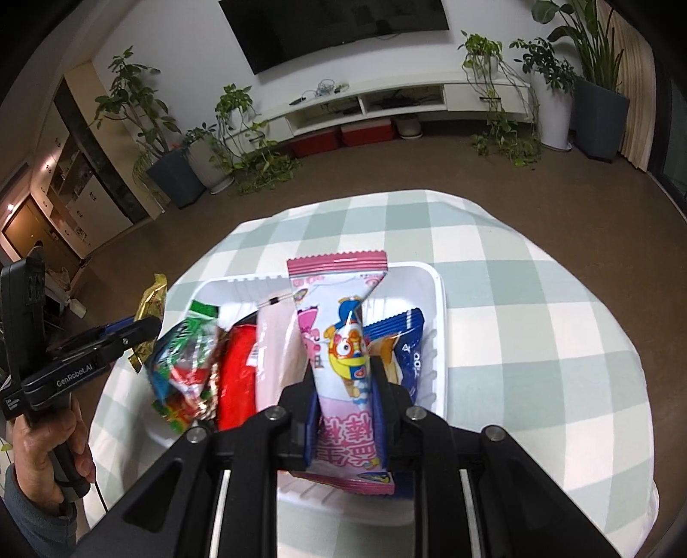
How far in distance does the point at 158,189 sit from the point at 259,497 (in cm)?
302.6

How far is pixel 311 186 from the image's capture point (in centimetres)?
139.9

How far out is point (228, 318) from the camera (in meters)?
0.28

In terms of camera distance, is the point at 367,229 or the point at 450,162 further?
the point at 450,162

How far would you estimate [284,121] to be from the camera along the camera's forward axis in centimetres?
139.4

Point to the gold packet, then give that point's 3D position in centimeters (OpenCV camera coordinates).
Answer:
[150, 305], at (-17.1, 0.7, 18.9)

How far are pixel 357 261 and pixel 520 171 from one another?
1428 mm

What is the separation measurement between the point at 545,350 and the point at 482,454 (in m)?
0.15

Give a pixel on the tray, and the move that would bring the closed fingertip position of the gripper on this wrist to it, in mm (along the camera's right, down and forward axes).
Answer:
[440,301], offset (69, -34, 53)

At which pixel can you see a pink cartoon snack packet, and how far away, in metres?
(341, 335), 0.094 metres

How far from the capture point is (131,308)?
4.468 feet

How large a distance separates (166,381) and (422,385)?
0.659 feet

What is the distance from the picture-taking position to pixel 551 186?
902mm

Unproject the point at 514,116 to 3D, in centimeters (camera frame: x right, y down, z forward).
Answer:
(105.7, -112.0, 107.5)

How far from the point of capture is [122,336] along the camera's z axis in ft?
0.54

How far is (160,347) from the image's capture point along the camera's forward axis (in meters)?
0.18

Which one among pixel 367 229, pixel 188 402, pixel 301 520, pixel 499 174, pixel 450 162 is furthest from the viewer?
pixel 450 162

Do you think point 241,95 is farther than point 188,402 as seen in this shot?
Yes

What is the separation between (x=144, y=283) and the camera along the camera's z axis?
1488 millimetres

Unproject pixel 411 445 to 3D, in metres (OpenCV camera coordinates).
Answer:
(0.020, 0.045, 0.069)
